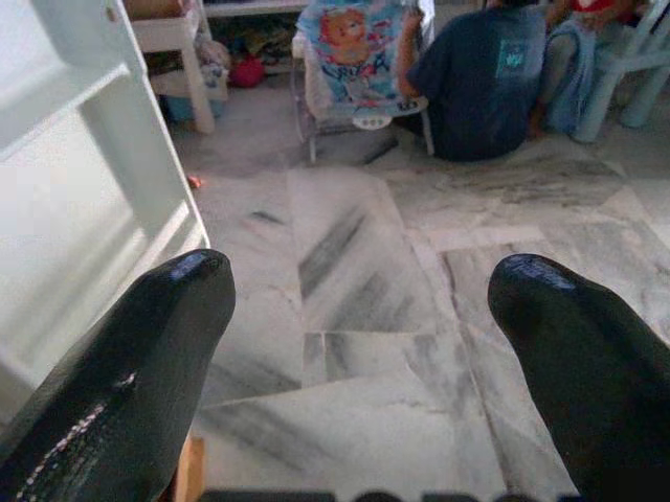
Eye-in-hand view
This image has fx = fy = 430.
> Which is at less depth: point x=293, y=311 or point x=372, y=482?
point x=372, y=482
> Need depth of point x=318, y=408 from the camera. Measure in cm.
84.8 cm
> Compute the depth of point x=491, y=233 in camera coordinates. Measure in cm.
117.6 cm
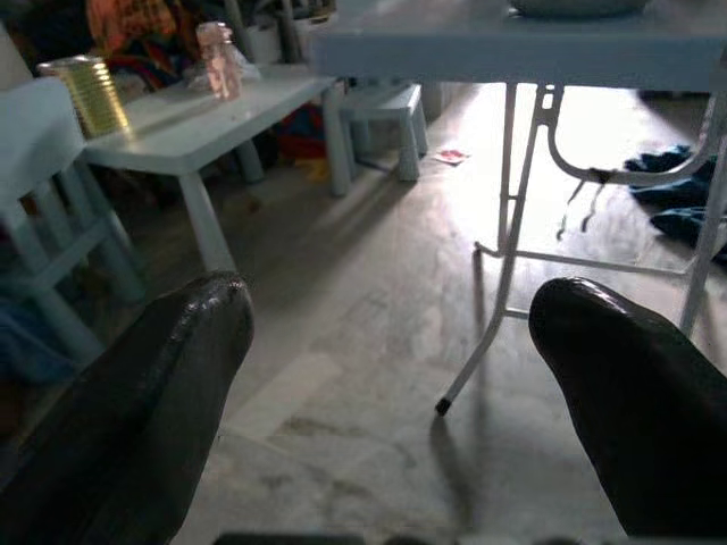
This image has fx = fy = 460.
> Which is at less depth: point x=165, y=399 or point x=202, y=218?
point x=165, y=399
> Need depth of point x=272, y=390 from the camera. Measure in cm.
104.0 cm
> Compute the depth of point x=632, y=516 in camera coordinates. Measure in cm.
7.2 cm
